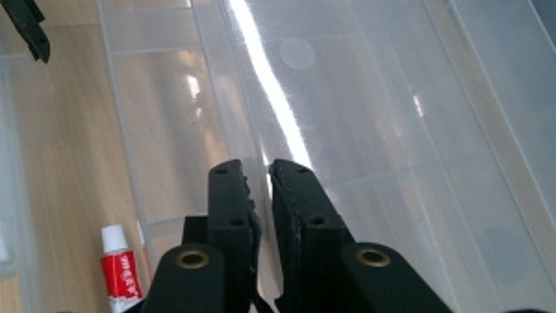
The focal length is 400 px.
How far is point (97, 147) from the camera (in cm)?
28.4
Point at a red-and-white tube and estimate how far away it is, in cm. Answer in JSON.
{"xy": [119, 267], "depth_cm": 24.0}
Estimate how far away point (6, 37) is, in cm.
21.2
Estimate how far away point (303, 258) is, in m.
0.079
